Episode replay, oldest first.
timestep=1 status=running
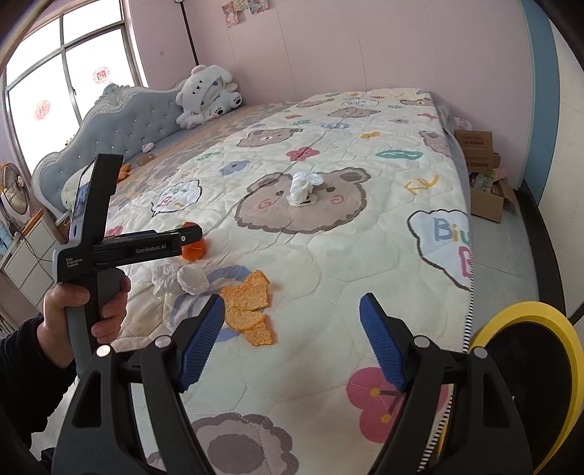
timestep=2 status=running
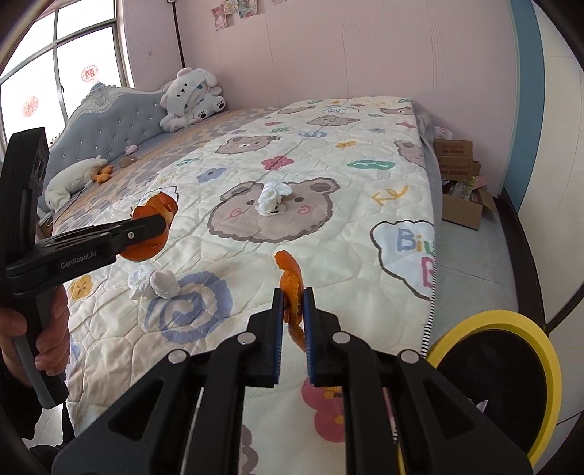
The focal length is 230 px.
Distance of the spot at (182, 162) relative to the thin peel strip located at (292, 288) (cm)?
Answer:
About 79.2 cm
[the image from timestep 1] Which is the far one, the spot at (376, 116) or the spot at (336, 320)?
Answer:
The spot at (376, 116)
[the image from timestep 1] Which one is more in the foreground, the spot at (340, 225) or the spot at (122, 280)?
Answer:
The spot at (122, 280)
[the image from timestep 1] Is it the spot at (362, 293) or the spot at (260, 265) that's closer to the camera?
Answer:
The spot at (362, 293)
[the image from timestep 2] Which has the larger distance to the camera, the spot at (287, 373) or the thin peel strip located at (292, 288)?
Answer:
The spot at (287, 373)
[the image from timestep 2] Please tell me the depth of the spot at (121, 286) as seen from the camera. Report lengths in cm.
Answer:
About 27.1 cm
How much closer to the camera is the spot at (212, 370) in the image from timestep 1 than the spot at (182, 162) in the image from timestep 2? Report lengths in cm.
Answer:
55.5 cm
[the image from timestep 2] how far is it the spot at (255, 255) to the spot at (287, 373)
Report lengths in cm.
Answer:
About 16.3 cm
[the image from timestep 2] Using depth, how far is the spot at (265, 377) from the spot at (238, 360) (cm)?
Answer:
About 1.0 cm
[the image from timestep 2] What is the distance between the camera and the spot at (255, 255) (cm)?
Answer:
About 29.5 cm
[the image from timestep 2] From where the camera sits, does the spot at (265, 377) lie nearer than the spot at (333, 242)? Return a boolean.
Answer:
True
